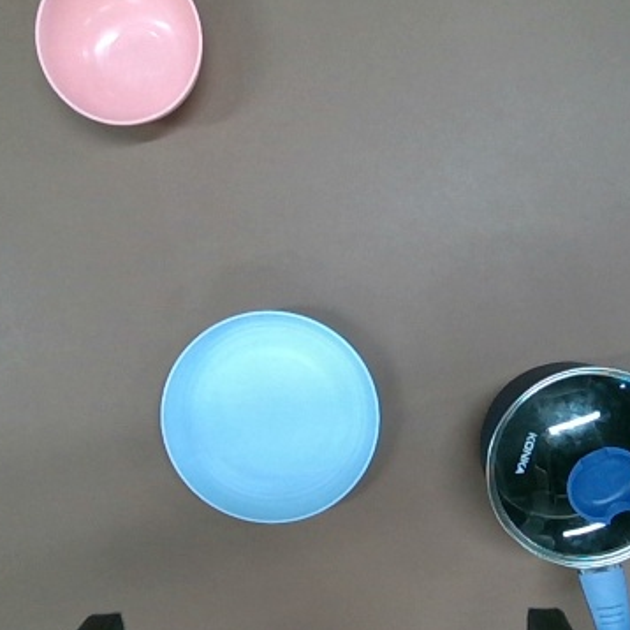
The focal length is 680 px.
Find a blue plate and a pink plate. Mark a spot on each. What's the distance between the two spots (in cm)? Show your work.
Blue plate: at (271, 403), depth: about 64.1 cm
Pink plate: at (118, 34), depth: about 58.0 cm
Difference in the image plane: about 34.3 cm
Depth difference = 64.1 - 58.0 = 6.1 cm
Straight-line distance = sqrt(difference in the image plane^2 + depth difference^2) = sqrt(34.3^2 + 6.1^2) = 34.8 cm
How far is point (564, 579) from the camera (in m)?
0.657
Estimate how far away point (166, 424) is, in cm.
62.5
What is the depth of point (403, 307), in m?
0.628
